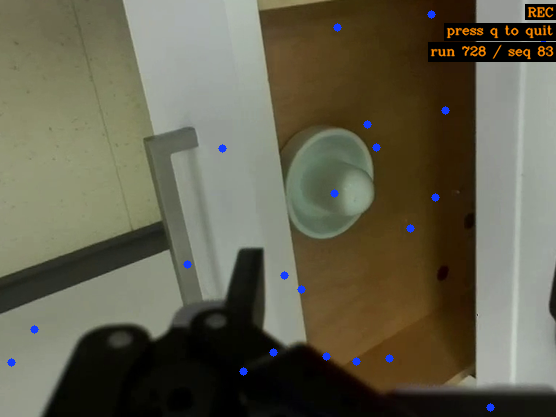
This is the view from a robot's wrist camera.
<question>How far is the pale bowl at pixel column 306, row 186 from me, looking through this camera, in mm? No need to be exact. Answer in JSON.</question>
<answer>{"answer_mm": 482}</answer>
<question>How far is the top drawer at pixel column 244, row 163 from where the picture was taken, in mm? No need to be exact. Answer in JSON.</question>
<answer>{"answer_mm": 329}</answer>
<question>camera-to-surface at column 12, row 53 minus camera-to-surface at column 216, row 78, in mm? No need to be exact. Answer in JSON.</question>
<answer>{"answer_mm": 615}</answer>
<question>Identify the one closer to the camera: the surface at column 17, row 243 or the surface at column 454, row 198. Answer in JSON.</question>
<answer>{"answer": "surface at column 454, row 198"}</answer>
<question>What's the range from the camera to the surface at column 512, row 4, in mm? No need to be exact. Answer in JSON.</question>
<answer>{"answer_mm": 364}</answer>
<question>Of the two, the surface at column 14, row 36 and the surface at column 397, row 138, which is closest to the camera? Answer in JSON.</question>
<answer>{"answer": "surface at column 397, row 138"}</answer>
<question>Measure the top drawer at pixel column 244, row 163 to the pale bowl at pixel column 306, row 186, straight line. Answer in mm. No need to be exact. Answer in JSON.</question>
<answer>{"answer_mm": 160}</answer>
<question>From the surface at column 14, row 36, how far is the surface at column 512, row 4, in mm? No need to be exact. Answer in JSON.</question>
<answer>{"answer_mm": 849}</answer>
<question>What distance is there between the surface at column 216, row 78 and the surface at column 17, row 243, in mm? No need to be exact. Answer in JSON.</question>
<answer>{"answer_mm": 859}</answer>
